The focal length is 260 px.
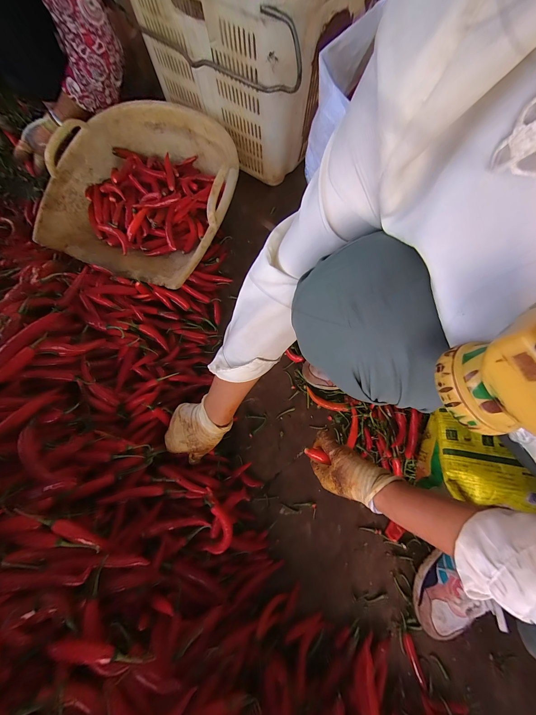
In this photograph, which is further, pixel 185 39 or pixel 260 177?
pixel 260 177

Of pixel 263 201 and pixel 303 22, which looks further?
pixel 263 201

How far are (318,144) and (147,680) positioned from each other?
30.55 inches

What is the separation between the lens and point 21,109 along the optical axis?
703mm

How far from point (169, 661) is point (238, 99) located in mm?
1010

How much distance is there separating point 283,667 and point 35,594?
39.2 centimetres

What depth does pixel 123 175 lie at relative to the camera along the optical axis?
58.4cm

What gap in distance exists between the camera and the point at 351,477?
1.120 feet

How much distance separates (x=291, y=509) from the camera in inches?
20.31

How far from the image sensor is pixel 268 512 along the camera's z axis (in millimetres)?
511

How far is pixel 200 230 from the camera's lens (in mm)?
597

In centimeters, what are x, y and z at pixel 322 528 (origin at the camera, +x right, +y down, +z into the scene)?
(10.9, 34.0, 50.8)

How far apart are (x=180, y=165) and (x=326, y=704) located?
3.657ft

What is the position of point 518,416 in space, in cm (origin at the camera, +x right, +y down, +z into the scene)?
(11.5, 2.7, 11.7)

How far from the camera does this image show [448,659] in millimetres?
456

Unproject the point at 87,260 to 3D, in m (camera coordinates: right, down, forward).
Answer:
(-0.390, -0.209, 0.551)

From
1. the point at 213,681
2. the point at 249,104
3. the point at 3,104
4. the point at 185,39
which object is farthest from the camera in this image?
the point at 3,104

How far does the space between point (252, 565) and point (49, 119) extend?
99.8cm

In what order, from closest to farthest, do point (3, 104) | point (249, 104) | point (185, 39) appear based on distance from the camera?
point (185, 39), point (249, 104), point (3, 104)

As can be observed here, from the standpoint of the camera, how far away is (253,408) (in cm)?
58.0

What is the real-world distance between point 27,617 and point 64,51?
3.013ft

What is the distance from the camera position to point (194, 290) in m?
0.611
